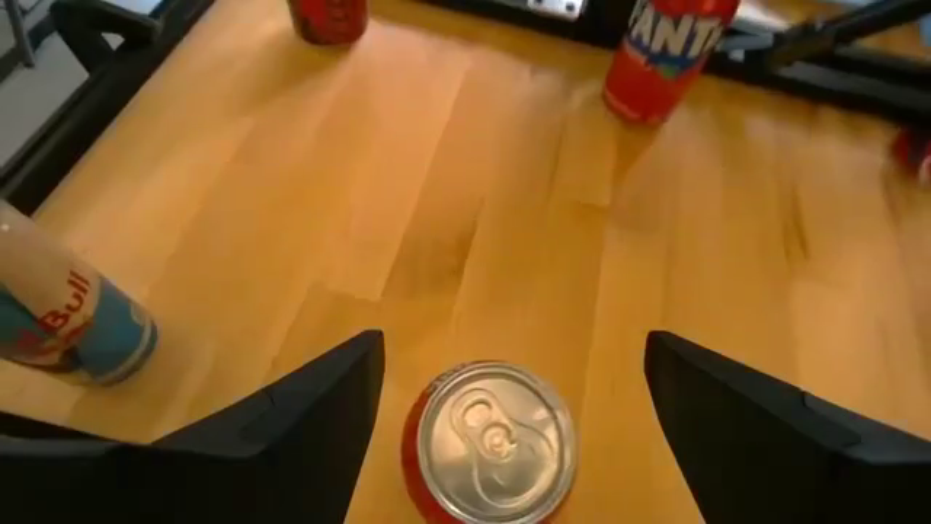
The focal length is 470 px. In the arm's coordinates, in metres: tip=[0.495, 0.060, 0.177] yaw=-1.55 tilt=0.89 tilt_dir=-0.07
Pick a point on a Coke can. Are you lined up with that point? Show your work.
Coke can: pixel (489, 435)
Spot straight below the gripper: (482, 412)
Error right in the picture ≈ 0.003 m
Error up in the picture ≈ -0.008 m
Picture right, in the arm's axes = (cos(yaw), sin(yaw)) = (cos(-1.55), sin(-1.55)) = (0.021, -1.000)
Picture up, in the arm's axes = (-sin(yaw), cos(yaw)) = (1.000, 0.021)
Move = error right × picture right + error up × picture up = 0.003 × (0.021, -1.000) + (-0.008) × (1.000, 0.021) = (-0.008, -0.003) m
Target = tip + move = (0.495, 0.060) + (-0.008, -0.003) = (0.487, 0.057) m
Distance to move = √((-0.008)² + (-0.003)²) = 0.009 m
Lined up (within 0.02 m)? 0.009 < 0.02, so yes
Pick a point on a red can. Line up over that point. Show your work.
Red can: pixel (677, 28)
Spot straight below the gripper: (482, 412)
Error right in the picture ≈ 0.143 m
Error up in the picture ≈ 0.266 m
Picture right, in the arm's axes = (cos(yaw), sin(yaw)) = (cos(-1.55), sin(-1.55)) = (0.021, -1.000)
Picture up, in the arm's axes = (-sin(yaw), cos(yaw)) = (1.000, 0.021)
Move = error right × picture right + error up × picture up = 0.143 × (0.021, -1.000) + 0.266 × (1.000, 0.021) = (0.269, -0.137) m
Target = tip + move = (0.495, 0.060) + (0.269, -0.137) = (0.764, -0.077) m
Distance to move = √(0.269² + (-0.137)²) = 0.302 m
Lined up already (within 0.02 m)? 0.302 ≥ 0.02, so no
